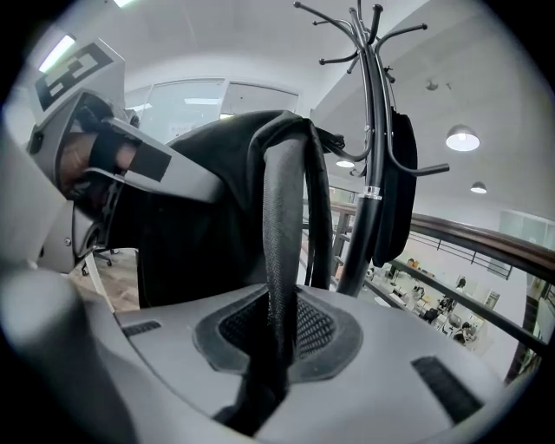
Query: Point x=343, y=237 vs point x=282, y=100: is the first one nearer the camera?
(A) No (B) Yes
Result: (B) Yes
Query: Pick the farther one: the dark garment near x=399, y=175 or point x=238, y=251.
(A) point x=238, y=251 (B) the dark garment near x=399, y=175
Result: (B) the dark garment near x=399, y=175
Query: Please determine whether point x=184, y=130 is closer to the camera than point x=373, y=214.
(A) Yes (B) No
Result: (B) No
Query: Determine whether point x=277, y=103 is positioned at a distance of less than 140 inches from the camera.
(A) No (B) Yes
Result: (B) Yes
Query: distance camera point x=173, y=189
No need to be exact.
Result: 3 inches
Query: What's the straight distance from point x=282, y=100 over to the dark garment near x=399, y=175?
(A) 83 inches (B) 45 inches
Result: (A) 83 inches
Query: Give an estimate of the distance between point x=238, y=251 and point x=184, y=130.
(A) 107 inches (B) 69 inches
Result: (B) 69 inches
